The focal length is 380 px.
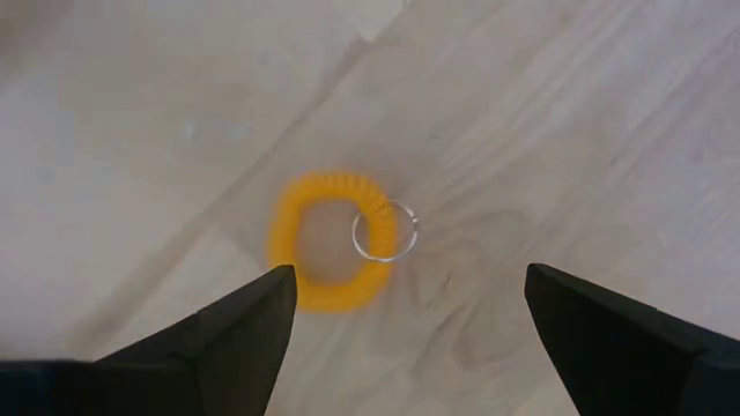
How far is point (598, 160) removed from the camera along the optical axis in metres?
0.144

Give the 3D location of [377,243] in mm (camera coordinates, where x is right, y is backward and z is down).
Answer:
(2, -144, 12)

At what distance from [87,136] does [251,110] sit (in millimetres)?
66

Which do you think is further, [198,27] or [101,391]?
[198,27]

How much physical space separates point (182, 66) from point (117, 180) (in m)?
0.052

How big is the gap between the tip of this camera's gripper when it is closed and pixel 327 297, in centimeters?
4.8

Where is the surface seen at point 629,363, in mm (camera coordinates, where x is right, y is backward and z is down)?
(47, -68, 28)

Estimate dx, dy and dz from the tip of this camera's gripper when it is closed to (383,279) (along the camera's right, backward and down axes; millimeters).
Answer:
(-6, -37, 7)

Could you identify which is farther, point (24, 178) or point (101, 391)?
point (24, 178)

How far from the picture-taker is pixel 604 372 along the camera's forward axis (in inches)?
2.95

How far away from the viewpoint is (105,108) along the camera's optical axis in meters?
0.144

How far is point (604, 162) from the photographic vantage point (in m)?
0.144

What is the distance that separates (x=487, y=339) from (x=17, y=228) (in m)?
0.194

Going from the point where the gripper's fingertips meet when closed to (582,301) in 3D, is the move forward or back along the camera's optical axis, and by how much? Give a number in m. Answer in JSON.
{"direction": "back", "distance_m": 0.029}

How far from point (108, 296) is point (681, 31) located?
24.6cm

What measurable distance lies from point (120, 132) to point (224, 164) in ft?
0.140

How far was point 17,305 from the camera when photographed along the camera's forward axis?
0.152 meters

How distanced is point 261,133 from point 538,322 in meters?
0.115

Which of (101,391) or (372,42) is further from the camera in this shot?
(372,42)

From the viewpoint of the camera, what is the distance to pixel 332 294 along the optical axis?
0.480 ft

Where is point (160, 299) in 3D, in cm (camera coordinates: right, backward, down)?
(-8.7, -15.1, 3.6)

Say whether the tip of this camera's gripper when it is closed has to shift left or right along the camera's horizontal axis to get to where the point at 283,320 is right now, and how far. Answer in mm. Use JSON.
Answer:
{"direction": "left", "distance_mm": 33}

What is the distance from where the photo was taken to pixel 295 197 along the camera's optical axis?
0.142 m

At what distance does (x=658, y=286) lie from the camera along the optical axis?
148 mm

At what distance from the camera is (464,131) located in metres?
0.143
